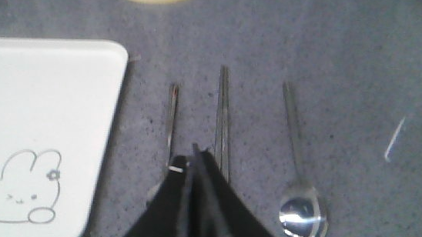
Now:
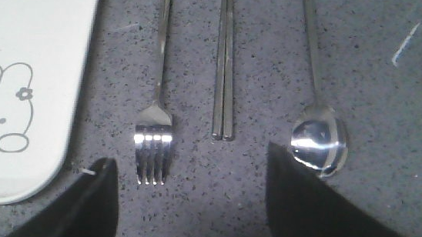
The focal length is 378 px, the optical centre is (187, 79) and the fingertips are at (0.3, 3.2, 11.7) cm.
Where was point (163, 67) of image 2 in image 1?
[170, 153]
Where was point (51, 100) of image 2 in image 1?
[76, 180]
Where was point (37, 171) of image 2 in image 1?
out of view
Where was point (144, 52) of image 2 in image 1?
[154, 141]
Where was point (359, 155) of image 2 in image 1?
[338, 227]
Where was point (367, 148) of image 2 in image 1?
[345, 221]
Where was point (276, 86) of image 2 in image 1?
[265, 168]
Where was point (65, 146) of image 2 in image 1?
[86, 218]
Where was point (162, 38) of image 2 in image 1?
[169, 129]
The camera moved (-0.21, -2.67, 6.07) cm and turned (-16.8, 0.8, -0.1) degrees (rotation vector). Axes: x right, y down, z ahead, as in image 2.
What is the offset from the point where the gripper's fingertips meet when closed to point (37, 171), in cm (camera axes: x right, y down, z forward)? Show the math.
Same point in image 1: out of view, so can't triangulate
Estimated depth: about 24.2 cm
Right of the camera = (x - centre x) * depth / focal length = (37 - 187) * 24.2 / 378 = -9.6 cm
Down from the camera = (y - centre y) * depth / focal length = (171 - 79) * 24.2 / 378 = 5.9 cm
From the fingertips = (right, down, depth) - fingertips = (-9.6, 5.9, 24.2) - (0.3, 3.2, 11.7) = (-9.9, 2.7, 12.5) cm
If I closed now, would that point be between the fingertips? no
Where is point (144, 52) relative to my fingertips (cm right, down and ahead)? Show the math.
Same point in image 1: (154, 141)
Lens distortion: small
Corrected for the turn = (154, 141) rotated by (16.8, -0.8, 0.1) degrees = (149, 29)
Parallax in y = 29 - 52 = -23 px
Pixels from centre = 29 - 79 = -50 px
Depth = (focal length * move down - pixels from centre * move ahead) / parallax = (378 * (-2.67) - (-50) * 6.07) / (-23) = (-1009.26 - (-303.5)) / (-23) = -705.76 / (-23) = 30.7 cm
Right of the camera = (x - centre x) * depth / focal length = (144 - 187) * 30.7 / 378 = -3.5 cm
Down from the camera = (y - centre y) * depth / focal length = (52 - 79) * 30.7 / 378 = -2.2 cm
From the fingertips = (right, down, depth) - fingertips = (-3.5, -2.2, 30.7) - (0.3, 3.2, 11.7) = (-3.8, -5.4, 19.0) cm
If I closed now, would that point be between the fingertips? no
